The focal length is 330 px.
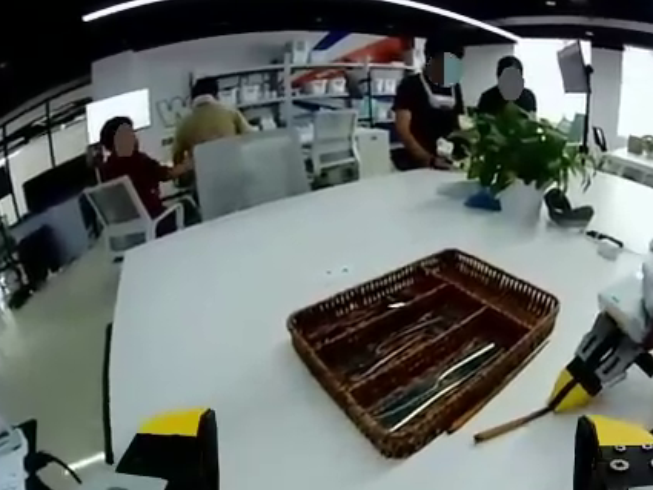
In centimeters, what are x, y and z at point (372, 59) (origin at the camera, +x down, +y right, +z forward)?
(-302.7, 59.8, 461.6)

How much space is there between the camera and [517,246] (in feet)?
2.126

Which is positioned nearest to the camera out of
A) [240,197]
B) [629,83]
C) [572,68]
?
[240,197]

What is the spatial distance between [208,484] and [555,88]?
5.480 m

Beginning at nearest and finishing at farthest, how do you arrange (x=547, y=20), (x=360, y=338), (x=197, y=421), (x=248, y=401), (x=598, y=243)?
(x=197, y=421), (x=248, y=401), (x=360, y=338), (x=598, y=243), (x=547, y=20)

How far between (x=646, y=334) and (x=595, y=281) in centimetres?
36.6

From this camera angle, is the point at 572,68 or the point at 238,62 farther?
the point at 238,62

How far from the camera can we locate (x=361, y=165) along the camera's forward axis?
305.1cm

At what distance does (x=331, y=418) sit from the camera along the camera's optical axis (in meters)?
0.338

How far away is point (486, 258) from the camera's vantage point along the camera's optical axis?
0.607 m

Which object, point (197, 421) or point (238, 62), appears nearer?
point (197, 421)

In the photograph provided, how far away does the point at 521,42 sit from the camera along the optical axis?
12.721 ft

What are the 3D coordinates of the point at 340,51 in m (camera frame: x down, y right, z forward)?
(-3.016, 0.063, 4.427)

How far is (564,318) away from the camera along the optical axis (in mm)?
416

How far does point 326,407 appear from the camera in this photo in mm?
353

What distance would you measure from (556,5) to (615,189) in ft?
13.998

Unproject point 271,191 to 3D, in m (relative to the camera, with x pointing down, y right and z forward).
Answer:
(-0.219, -0.233, 1.313)

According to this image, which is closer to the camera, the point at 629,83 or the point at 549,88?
the point at 629,83

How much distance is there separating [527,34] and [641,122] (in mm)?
2451

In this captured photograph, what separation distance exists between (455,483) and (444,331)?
0.771ft

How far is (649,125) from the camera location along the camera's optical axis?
253.2 cm

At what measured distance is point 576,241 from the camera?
0.638 meters

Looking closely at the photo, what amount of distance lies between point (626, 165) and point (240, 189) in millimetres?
3552
